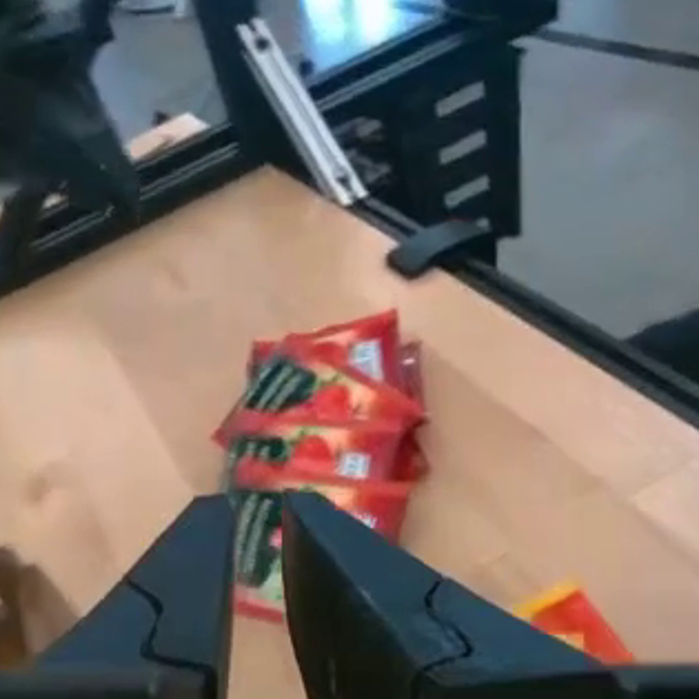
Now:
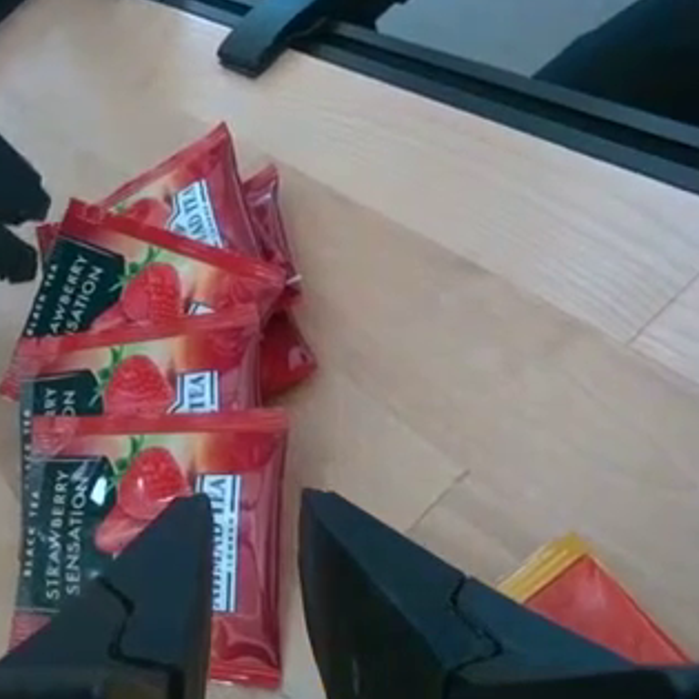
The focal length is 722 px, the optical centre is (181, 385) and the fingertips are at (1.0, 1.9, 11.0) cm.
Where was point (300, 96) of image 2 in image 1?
[440, 300]
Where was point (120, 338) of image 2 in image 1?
[306, 422]
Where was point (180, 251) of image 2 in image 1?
[355, 379]
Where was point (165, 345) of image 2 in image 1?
[336, 432]
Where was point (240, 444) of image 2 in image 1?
[375, 502]
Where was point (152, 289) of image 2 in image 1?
[332, 398]
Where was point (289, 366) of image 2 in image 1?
[411, 465]
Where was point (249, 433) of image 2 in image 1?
[382, 497]
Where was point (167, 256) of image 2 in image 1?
[345, 380]
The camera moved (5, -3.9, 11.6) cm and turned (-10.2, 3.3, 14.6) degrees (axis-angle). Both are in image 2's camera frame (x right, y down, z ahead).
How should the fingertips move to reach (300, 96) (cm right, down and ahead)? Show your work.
In image 1: (440, 300)
Lens distortion: small
Without the rotation = (440, 300) rotated by (10.2, -3.3, -14.6) degrees = (358, 109)
Parallax in x = 358 - 300 = 58 px
Pixels from centre = 358 - 181 = 177 px
Depth = (focal length * move right - pixels from centre * move ahead) / parallax = (722 * 5 - 177 * 11.6) / 58 = (3610 - 2053.2) / 58 = 1556.8 / 58 = 26.8 cm
Right of the camera = (x - centre x) * depth / focal length = (300 - 181) * 26.8 / 722 = 4.4 cm
Down from the camera = (y - centre y) * depth / focal length = (96 - 385) * 26.8 / 722 = -10.7 cm
From the fingertips = (right, down, depth) - fingertips = (4.4, -10.7, 26.8) - (1.0, 1.9, 11.0) = (3.4, -12.6, 15.8) cm
Between the fingers? no
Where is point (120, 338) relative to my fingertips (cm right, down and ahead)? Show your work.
In image 1: (306, 422)
Lens distortion: small
Without the rotation = (306, 422) rotated by (10.2, -3.3, -14.6) degrees = (254, 267)
Parallax in x = 254 - 120 = 134 px
Pixels from centre = 254 - 181 = 73 px
Depth = (focal length * move right - pixels from centre * move ahead) / parallax = (722 * 5 - 73 * 11.6) / 134 = (3610 - 846.8) / 134 = 2763.2 / 134 = 20.6 cm
Right of the camera = (x - centre x) * depth / focal length = (120 - 181) * 20.6 / 722 = -1.7 cm
Down from the camera = (y - centre y) * depth / focal length = (338 - 385) * 20.6 / 722 = -1.3 cm
From the fingertips = (right, down, depth) - fingertips = (-1.7, -1.3, 20.6) - (1.0, 1.9, 11.0) = (-2.7, -3.2, 9.6) cm
Between the fingers? no
